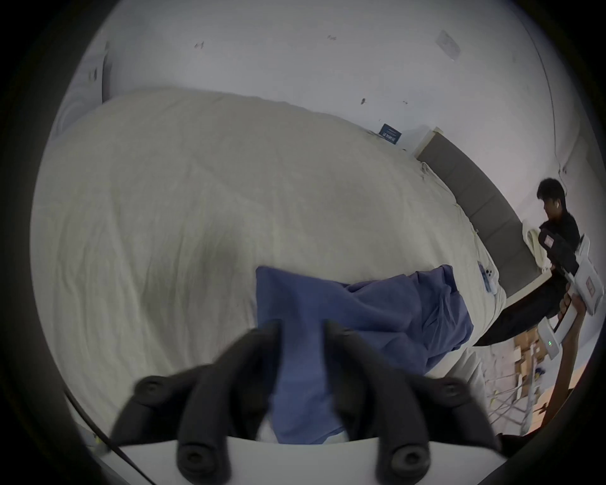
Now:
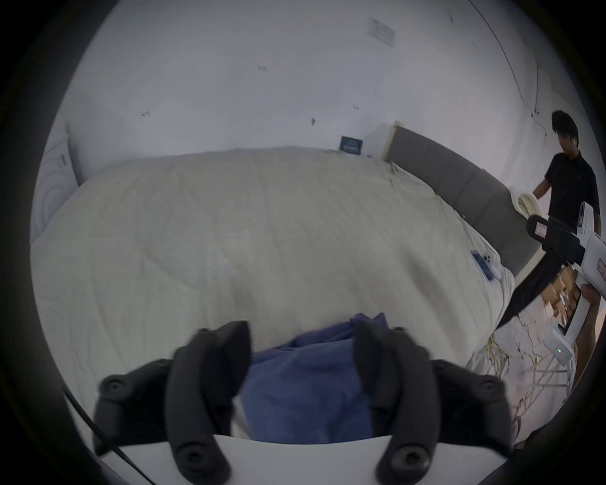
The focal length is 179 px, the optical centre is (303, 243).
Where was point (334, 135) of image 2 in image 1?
[378, 120]
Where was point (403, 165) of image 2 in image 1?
[433, 168]
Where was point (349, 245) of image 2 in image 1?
[394, 213]
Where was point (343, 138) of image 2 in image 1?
[385, 126]
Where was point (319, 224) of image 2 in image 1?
[371, 187]
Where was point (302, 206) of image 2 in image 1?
[355, 168]
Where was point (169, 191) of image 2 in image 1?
[221, 115]
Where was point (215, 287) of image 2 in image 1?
[281, 208]
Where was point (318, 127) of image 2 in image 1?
[366, 108]
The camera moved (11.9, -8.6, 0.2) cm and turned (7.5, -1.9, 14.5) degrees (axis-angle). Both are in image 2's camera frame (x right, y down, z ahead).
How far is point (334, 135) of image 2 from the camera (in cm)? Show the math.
In image 1: (378, 120)
Lens distortion: too large to triangulate
Depth: about 102.7 cm
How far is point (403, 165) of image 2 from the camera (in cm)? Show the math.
In image 1: (433, 168)
Lens distortion: too large to triangulate
Depth: about 99.2 cm
